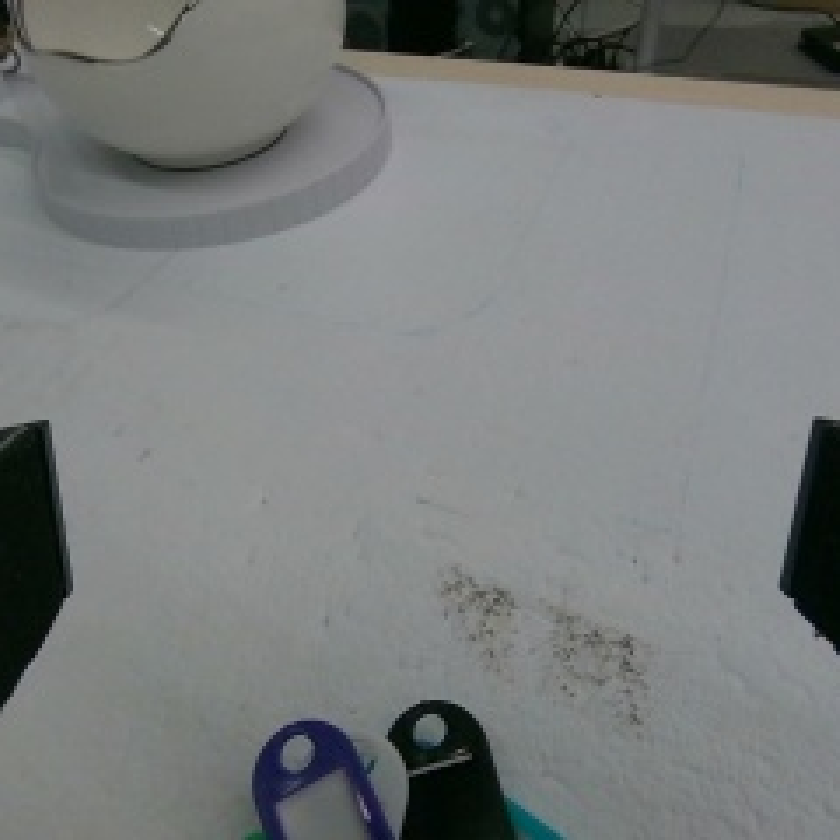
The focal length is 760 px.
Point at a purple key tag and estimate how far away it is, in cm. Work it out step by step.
Pixel: (313, 796)
Edges: (253, 780), (365, 780)
Size in the image = 365 - 253 = 112 px
Physical size ≈ 2.2 cm
Depth = focal length × physical size / size in the image = 760 × 2.2 / 112 = 14.9 cm
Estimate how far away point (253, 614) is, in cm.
18.7
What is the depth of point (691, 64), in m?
1.875
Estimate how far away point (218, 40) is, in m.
0.267
